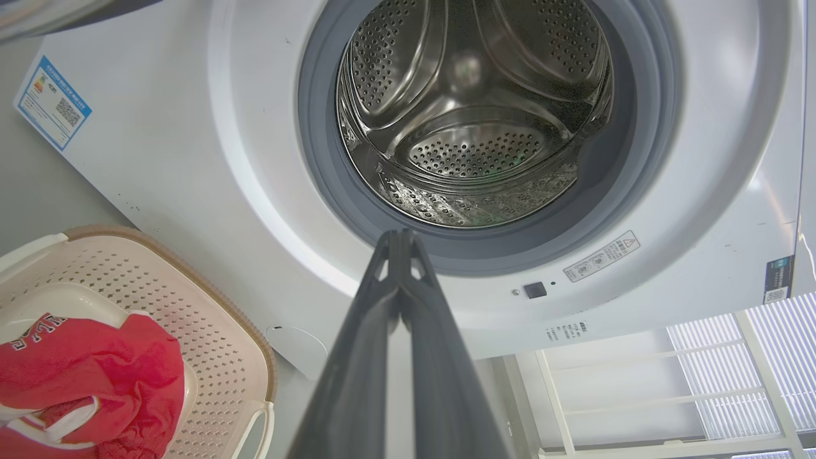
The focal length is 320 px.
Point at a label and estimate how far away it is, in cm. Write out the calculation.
Position in the image: (625, 244)
Endpoints: (569, 278), (636, 237)
Size in pixels = sqrt((636 - 569)^2 + (278 - 237)^2) = 79 px
Real size: about 8.3 cm
Depth = focal length * real size / size in pixels = 320 * 8.3 / 79 = 33.6 cm
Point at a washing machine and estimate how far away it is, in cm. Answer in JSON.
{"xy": [635, 195], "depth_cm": 30.3}
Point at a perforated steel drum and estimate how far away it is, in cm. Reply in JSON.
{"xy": [474, 78], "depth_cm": 61.9}
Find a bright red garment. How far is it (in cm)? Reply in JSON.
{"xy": [92, 375], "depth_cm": 29.5}
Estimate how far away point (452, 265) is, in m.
0.395
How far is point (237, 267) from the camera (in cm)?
44.4
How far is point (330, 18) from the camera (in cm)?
26.4
